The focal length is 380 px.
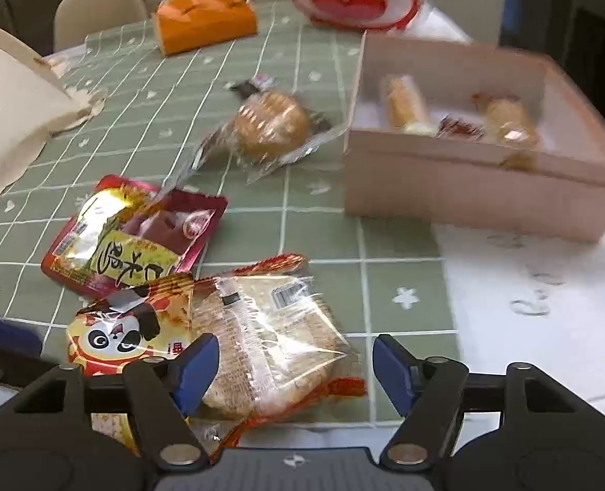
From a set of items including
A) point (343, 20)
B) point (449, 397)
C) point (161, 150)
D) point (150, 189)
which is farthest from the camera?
point (343, 20)

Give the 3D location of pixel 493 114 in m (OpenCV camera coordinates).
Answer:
(0.180, -0.124, 0.317)

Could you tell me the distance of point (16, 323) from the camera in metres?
0.210

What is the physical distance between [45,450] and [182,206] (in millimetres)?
214

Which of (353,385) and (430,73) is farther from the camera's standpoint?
(430,73)

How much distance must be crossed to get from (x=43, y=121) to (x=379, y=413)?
17.95 inches

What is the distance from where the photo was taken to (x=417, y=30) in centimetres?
52.3

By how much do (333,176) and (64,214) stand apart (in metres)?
0.225

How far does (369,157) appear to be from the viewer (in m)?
0.222

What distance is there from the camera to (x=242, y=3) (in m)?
0.517

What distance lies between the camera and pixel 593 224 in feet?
0.712

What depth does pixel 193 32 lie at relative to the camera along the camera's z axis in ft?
1.642

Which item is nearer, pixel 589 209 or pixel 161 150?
pixel 589 209

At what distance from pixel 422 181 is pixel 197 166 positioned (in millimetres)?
182

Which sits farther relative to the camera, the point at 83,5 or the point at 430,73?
the point at 83,5

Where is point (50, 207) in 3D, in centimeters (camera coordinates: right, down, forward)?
(-22.3, -3.5, 28.9)

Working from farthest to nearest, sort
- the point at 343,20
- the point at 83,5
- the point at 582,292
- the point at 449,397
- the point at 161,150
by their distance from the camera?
the point at 83,5 → the point at 343,20 → the point at 161,150 → the point at 582,292 → the point at 449,397

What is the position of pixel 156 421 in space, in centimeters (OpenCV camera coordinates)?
(-2.6, 3.2, 6.1)

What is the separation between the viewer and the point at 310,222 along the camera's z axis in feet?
0.838

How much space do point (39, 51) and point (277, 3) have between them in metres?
1.453

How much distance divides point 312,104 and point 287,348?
11.47 inches

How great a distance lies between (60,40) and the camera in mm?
1097

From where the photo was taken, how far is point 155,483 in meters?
0.048
